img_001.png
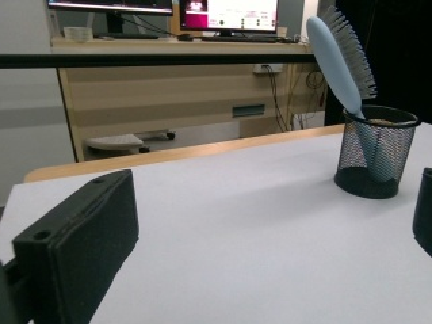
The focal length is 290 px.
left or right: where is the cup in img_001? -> right
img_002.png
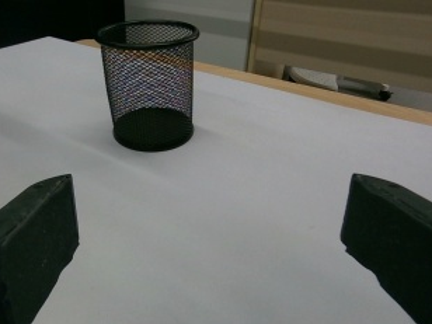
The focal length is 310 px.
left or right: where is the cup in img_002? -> left
